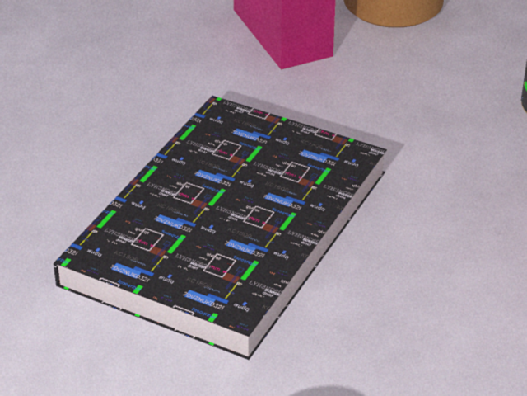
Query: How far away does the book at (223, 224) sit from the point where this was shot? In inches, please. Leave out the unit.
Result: 38.4
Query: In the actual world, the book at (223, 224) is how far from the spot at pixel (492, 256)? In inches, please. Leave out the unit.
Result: 7.6
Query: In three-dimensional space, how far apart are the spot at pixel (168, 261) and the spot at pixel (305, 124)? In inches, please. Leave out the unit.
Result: 7.3
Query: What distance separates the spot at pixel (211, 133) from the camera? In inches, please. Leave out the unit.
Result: 41.6
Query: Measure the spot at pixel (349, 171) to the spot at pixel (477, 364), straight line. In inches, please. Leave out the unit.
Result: 7.5
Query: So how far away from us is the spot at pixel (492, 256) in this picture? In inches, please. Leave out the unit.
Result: 38.7
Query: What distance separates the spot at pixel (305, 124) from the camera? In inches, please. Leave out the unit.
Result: 41.9
